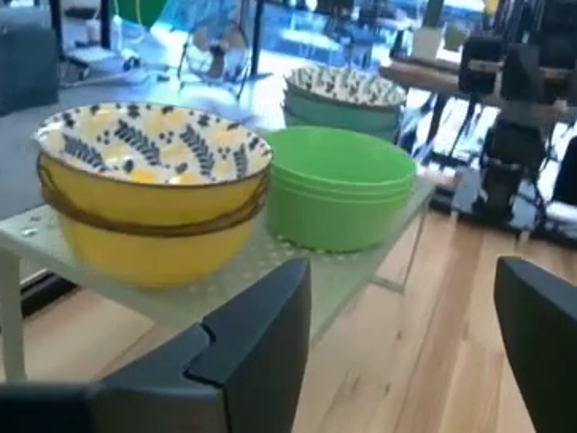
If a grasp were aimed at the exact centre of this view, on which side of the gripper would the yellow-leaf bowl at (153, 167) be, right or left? left
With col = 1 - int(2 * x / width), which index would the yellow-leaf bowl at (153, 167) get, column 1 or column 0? column 1
